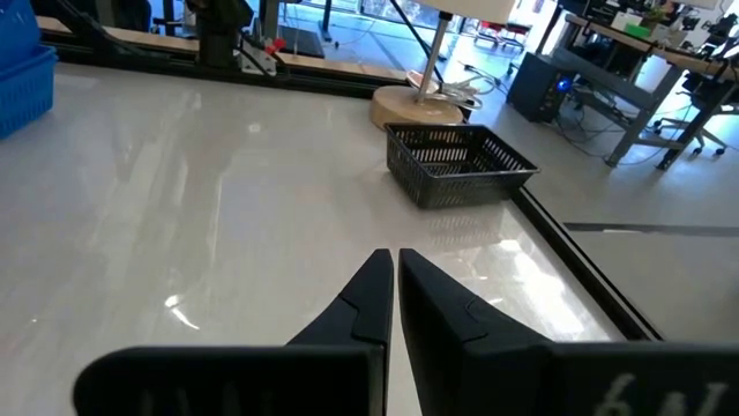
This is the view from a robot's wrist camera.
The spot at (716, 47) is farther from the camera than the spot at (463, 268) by 2.19 meters.
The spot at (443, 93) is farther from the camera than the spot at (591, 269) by 0.23 meters.
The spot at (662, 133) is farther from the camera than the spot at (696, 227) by 0.85 meters.
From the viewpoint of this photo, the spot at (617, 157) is 2.93 meters away.
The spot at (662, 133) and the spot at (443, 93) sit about 3.55 meters from each other.
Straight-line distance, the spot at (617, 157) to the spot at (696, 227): 0.80 meters.
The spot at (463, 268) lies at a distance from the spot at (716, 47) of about 3.36 meters.
